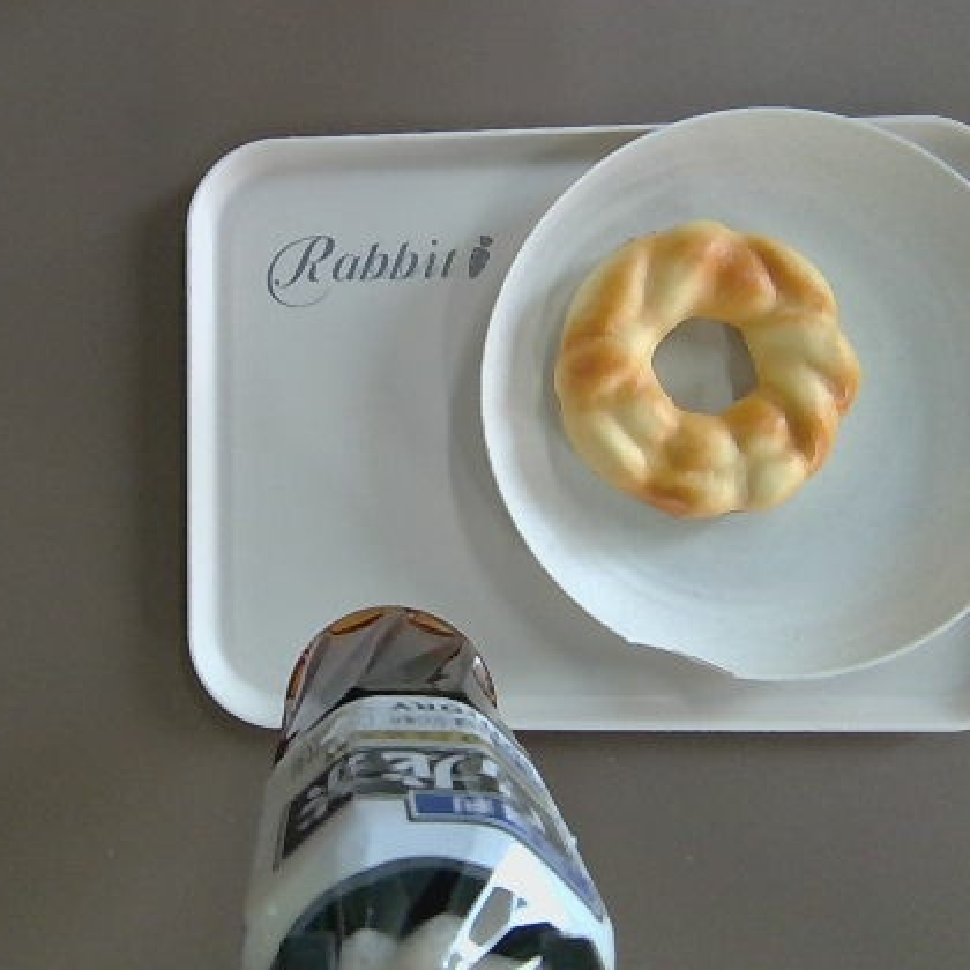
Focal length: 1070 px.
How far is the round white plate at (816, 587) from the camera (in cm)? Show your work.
True size ~ 19.9 cm
Edge pixels: (688, 654), (861, 123)
Size in pixels = sqrt((861 - 688)**2 + (654 - 123)**2) = 558 px
Depth = focal length * true size / size in pixels = 1070 * 19.9 / 558 = 38.2 cm
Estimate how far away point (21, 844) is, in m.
0.414
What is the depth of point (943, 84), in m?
0.401
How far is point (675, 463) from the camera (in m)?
0.373
